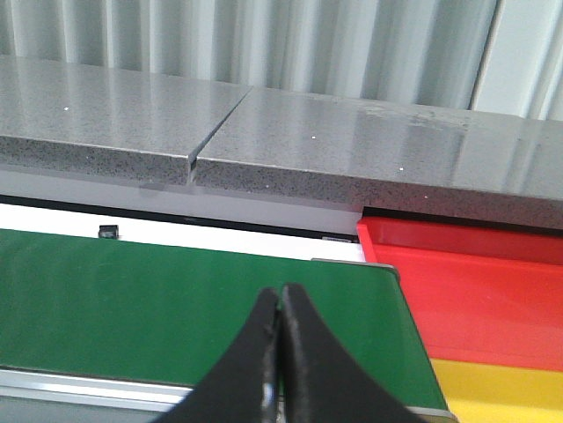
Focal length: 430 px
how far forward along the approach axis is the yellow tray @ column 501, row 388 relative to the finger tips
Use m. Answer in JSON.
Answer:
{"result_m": 0.171}
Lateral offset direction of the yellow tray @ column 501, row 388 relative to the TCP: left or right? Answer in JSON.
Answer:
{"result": "right"}
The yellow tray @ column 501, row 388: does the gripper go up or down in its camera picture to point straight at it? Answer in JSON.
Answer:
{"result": "down"}
